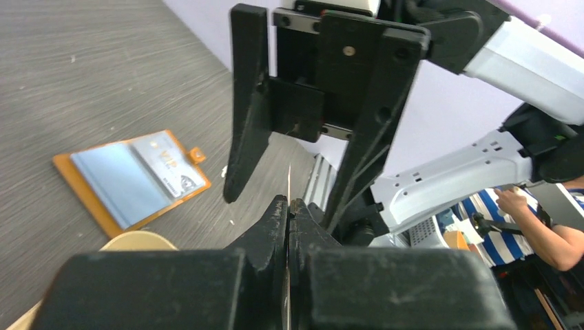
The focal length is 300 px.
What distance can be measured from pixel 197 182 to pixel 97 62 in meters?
0.218

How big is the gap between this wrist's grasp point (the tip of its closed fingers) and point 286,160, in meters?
0.490

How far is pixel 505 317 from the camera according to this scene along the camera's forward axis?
0.030 m

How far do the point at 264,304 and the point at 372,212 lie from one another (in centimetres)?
38.6

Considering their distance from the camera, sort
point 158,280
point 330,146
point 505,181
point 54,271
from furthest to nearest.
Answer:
1. point 330,146
2. point 505,181
3. point 54,271
4. point 158,280

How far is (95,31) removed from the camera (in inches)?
17.25

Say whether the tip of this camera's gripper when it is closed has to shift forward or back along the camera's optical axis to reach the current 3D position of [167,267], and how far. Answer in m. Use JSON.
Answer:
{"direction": "back", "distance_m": 0.117}

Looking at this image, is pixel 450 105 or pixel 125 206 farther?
pixel 450 105

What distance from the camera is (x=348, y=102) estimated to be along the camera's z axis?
201 mm

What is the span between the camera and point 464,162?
0.395 metres

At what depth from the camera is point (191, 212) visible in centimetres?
38.0

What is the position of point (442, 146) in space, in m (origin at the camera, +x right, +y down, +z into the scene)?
(0.355, -0.049, 0.698)

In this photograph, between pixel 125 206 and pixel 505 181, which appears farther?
pixel 505 181

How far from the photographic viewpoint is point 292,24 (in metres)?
0.180

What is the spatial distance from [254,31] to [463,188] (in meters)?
0.351

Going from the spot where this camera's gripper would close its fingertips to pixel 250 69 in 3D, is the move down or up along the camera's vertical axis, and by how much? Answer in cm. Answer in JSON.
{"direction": "up", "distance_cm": 7.8}

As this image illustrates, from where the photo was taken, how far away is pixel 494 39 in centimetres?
24.7

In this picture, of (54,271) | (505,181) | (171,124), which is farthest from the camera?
(171,124)

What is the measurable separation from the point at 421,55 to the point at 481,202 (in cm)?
152.0

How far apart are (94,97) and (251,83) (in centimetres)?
29.4

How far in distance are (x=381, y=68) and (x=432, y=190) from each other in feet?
0.968

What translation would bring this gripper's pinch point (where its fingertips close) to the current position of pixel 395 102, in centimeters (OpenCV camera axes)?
(5.9, -5.3, 1.3)

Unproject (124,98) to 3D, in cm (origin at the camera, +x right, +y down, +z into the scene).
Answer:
(-23.0, -9.4, 40.8)

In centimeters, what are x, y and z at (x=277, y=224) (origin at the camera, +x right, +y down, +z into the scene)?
(-0.5, 2.0, 10.3)

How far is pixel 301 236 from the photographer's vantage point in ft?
0.297

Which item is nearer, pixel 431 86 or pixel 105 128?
pixel 105 128

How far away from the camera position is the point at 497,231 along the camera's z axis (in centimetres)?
134.0
